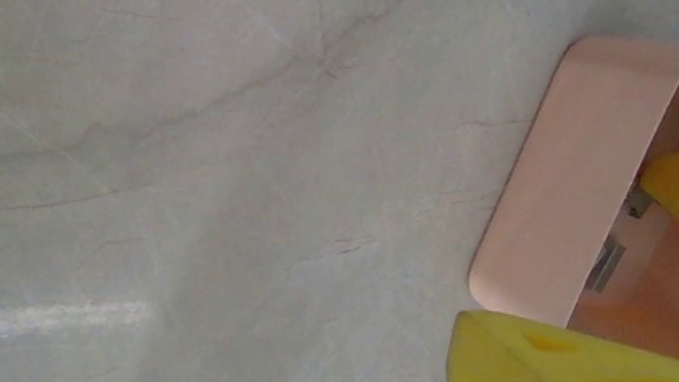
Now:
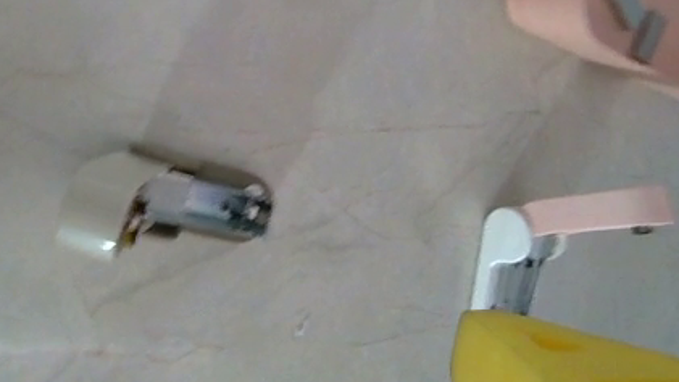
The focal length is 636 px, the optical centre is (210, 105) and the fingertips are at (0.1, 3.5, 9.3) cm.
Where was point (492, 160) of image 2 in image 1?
out of view
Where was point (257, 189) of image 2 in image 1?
out of view
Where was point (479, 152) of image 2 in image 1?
out of view
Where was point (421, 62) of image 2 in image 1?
[374, 354]
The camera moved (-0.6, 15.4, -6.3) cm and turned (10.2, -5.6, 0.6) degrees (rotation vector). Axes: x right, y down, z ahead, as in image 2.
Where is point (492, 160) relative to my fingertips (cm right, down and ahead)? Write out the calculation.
Same point in image 1: out of view, so can't triangulate
Depth by eye ≈ 30.5 cm
Right of the camera ≈ 13.7 cm
Down from the camera ≈ 2.7 cm
Offset = (right, down, depth) - fingertips = (13.7, 2.7, 30.5) - (0.1, 3.5, 9.3) = (13.6, -0.8, 21.2) cm
Is that point where the fingertips would close? no
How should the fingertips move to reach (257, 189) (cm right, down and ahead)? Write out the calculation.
Same point in image 1: out of view, so can't triangulate
Depth by eye ≈ 23.9 cm
Right of the camera = (x - centre x) · depth / focal length = (257 - 210) · 23.9 / 636 = 1.8 cm
Down from the camera = (y - centre y) · depth / focal length = (189 - 105) · 23.9 / 636 = 3.2 cm
Offset = (right, down, depth) - fingertips = (1.8, 3.2, 23.9) - (0.1, 3.5, 9.3) = (1.7, -0.3, 14.6) cm
Is that point where the fingertips would close? no
